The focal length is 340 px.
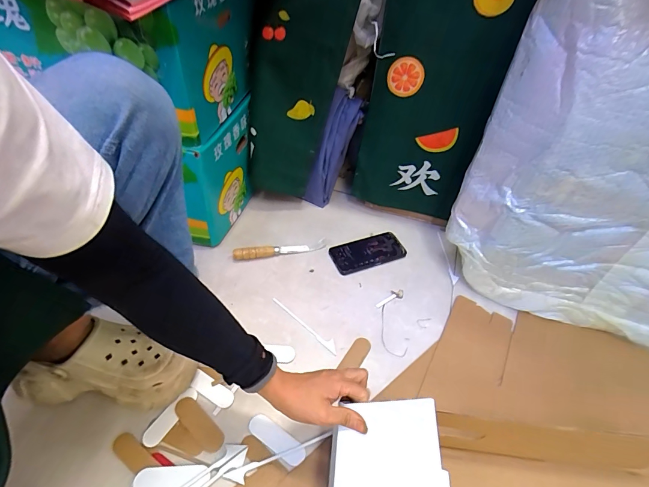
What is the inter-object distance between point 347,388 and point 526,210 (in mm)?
407

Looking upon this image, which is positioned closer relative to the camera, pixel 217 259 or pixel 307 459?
pixel 307 459

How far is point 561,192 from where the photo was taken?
516 mm

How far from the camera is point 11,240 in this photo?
0.729 ft

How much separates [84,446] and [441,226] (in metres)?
0.79

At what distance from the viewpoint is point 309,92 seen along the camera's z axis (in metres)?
0.69

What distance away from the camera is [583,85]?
438mm

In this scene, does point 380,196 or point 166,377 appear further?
point 380,196

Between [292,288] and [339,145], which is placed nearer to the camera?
[292,288]

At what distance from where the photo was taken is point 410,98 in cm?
65.1

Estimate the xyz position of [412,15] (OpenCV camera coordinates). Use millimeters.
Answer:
(160, -413, 617)

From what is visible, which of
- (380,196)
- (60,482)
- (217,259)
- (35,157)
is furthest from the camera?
(380,196)

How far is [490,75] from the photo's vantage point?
577mm

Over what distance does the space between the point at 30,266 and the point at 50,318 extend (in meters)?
0.06

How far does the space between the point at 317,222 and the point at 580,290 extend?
0.54 metres

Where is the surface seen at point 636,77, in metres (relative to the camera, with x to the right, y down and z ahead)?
(0.377, -0.201, 0.412)

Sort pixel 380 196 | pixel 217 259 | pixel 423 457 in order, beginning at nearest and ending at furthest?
pixel 423 457 < pixel 217 259 < pixel 380 196

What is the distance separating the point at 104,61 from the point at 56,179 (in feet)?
0.49

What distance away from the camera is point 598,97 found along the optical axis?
1.430ft

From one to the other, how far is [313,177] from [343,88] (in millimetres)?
209

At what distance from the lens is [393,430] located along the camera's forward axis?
1.245 ft

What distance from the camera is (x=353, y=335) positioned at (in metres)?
0.61

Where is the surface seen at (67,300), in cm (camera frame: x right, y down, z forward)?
(-28.0, 6.2, 37.0)
